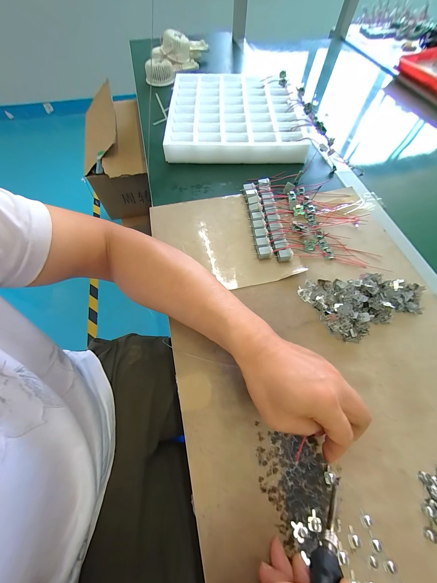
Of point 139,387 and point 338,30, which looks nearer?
point 139,387

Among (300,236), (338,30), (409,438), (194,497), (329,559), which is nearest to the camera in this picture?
(329,559)

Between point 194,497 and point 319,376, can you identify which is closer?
point 319,376

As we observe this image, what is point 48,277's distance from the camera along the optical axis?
0.26 meters

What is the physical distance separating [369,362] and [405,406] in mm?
59

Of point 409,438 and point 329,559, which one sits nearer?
point 329,559

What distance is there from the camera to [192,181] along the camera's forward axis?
450 mm

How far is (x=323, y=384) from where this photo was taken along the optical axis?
0.18 metres

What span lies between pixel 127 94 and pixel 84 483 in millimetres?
1946

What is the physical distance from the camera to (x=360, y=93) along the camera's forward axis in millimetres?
1016

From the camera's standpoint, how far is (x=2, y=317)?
0.707 ft

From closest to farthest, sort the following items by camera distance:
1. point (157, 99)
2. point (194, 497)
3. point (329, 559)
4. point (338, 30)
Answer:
point (329, 559) < point (194, 497) < point (157, 99) < point (338, 30)

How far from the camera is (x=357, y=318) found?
0.984 ft

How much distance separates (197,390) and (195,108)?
620 mm

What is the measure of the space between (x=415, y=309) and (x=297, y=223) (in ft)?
0.73

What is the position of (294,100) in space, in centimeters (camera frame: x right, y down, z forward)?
(18.6, -46.6, 51.2)

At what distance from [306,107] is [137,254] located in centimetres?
57.1

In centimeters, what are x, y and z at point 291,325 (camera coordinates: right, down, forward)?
(10.7, 4.9, 30.6)

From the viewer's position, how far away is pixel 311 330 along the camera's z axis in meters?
0.30

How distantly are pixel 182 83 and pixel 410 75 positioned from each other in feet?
2.28

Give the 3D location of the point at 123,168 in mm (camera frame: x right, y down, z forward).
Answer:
(-359, -465, 792)

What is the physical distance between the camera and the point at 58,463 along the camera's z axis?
0.24 metres

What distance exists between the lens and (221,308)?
23.5cm
